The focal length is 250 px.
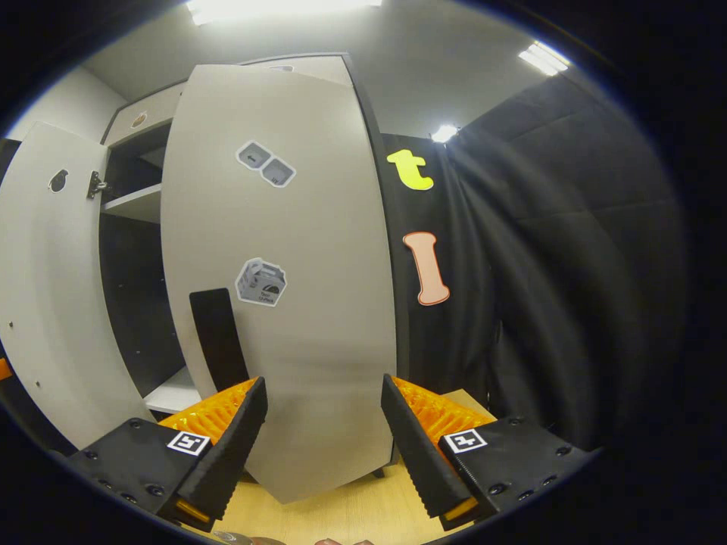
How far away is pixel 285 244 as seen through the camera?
0.913 feet

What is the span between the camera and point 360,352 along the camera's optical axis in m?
0.311

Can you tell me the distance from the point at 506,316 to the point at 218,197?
43.72 inches

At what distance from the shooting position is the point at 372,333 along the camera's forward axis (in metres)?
0.315

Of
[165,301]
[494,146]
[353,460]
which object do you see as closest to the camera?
[353,460]

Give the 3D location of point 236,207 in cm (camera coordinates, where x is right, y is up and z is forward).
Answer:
(-15.3, 9.3, 26.0)

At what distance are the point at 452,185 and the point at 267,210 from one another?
1115 mm

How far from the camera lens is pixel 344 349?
30.5 cm

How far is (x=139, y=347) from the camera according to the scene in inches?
12.24

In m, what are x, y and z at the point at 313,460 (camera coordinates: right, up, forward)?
(-0.072, -0.395, 0.313)

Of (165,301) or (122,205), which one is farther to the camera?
(165,301)

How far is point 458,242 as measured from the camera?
1.050 meters

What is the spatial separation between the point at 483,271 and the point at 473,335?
32.4 cm

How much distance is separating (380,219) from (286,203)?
0.122 m

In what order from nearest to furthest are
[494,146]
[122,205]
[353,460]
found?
1. [122,205]
2. [353,460]
3. [494,146]

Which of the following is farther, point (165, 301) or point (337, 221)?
point (165, 301)

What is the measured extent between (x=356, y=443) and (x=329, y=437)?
5.6 cm

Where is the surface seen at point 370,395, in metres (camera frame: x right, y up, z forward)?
(0.018, -0.209, 0.323)

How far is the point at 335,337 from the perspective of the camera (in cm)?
30.0

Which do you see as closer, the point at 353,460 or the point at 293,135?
the point at 293,135

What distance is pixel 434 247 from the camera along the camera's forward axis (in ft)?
3.283

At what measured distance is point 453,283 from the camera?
3.288 feet

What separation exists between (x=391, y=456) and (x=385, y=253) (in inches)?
17.74
